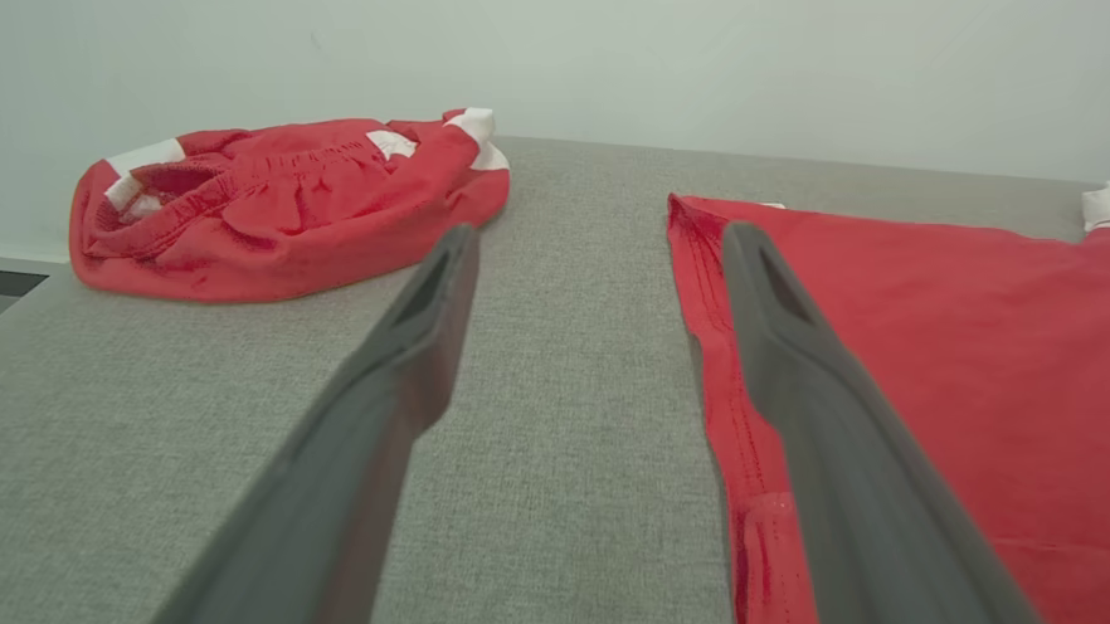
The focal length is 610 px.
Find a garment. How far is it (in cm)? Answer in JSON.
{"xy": [271, 214], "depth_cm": 30.2}
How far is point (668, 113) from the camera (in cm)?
64.6
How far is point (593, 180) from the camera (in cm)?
41.8
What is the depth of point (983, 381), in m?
0.266
